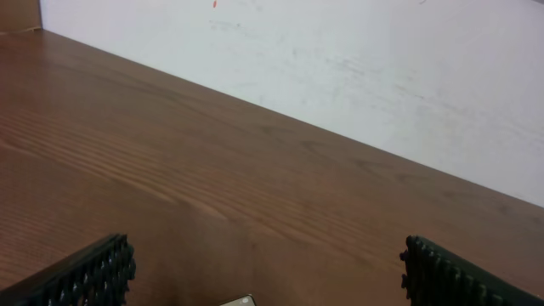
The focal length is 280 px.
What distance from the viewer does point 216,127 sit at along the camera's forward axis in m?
0.479

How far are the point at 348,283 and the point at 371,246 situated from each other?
0.258 feet

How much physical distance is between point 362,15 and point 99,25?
525 millimetres

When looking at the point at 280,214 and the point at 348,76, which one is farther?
the point at 348,76

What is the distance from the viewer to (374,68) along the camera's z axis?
553 mm

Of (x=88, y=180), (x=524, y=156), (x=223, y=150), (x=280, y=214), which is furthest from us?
(x=524, y=156)

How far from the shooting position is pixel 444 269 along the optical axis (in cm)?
7.5

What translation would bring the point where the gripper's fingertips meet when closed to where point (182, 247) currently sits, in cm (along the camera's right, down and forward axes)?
(-8.9, 5.8, 17.3)

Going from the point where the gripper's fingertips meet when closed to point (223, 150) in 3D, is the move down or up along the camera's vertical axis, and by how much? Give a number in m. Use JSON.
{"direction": "up", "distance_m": 0.039}

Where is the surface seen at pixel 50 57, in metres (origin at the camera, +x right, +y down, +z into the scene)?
(-0.401, -0.173, 0.490)

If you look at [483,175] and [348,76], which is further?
[483,175]

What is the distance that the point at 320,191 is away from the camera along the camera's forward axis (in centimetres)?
42.2

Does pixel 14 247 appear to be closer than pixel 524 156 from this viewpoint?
Yes

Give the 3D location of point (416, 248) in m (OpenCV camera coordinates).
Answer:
(0.047, 0.031, 0.091)

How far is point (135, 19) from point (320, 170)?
47.3cm

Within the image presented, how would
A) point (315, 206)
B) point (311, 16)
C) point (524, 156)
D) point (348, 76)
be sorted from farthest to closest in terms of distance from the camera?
point (524, 156) > point (348, 76) > point (311, 16) > point (315, 206)

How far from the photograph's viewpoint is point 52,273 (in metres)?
0.067

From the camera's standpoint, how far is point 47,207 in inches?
10.03

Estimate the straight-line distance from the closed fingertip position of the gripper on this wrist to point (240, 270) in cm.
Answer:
19.4

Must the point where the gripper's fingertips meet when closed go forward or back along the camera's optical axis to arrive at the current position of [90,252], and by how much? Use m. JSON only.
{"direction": "back", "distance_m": 0.018}

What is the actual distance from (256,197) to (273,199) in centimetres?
2.4

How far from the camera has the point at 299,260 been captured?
0.302m

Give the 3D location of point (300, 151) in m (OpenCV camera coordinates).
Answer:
(0.048, -0.004, 0.505)

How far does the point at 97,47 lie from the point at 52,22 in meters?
0.097

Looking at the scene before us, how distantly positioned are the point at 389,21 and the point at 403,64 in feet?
0.283

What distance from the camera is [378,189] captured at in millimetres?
486

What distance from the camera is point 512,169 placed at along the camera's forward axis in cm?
63.6
